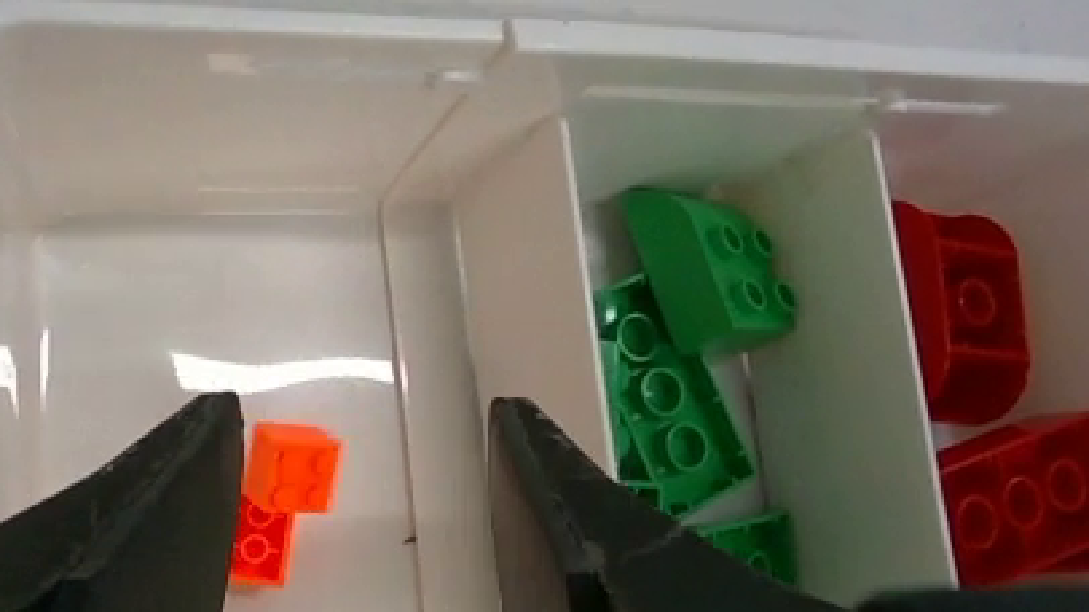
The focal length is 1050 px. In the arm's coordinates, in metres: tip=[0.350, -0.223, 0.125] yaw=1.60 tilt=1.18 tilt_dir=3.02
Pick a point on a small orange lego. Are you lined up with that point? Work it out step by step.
Small orange lego: pixel (296, 457)
Going straight down, the gripper lands at: (253, 484)
Gap right in the image: about 0.009 m
Gap up in the image: about 0.007 m
Image right, in the arm's axes = (cos(yaw), sin(yaw)) = (cos(1.60), sin(1.60)) = (-0.029, 1.000)
Image up, in the arm's axes = (-sin(yaw), cos(yaw)) = (-1.000, -0.029)
Move = gap right * image right + gap up * image up = 0.009 * (-0.029, 1.000) + 0.007 * (-1.000, -0.029) = (-0.007, 0.009) m
Goal = tip + move = (0.350, -0.223) + (-0.007, 0.009) = (0.343, -0.214) m
Distance to move = sqrt((-0.007)^2 + 0.009^2) = 0.011 m
Lined up (within 0.02 m)? 0.011 < 0.02, so yes
